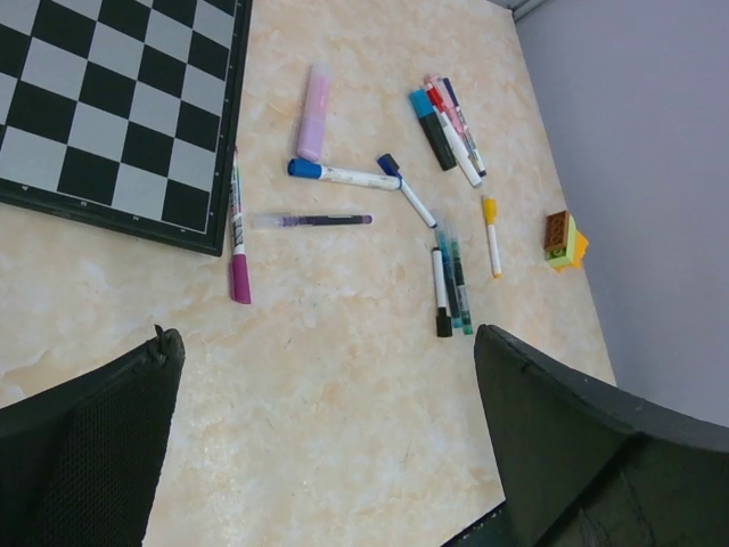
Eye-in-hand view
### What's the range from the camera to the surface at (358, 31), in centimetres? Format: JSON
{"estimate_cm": 58.8}

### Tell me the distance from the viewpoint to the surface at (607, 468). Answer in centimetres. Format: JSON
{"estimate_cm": 8.0}

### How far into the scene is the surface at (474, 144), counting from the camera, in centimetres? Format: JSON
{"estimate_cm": 67.9}

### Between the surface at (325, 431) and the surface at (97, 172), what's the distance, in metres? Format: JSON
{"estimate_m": 0.279}

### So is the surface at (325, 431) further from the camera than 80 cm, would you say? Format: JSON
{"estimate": false}

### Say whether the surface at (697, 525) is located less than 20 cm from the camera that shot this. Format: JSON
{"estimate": true}

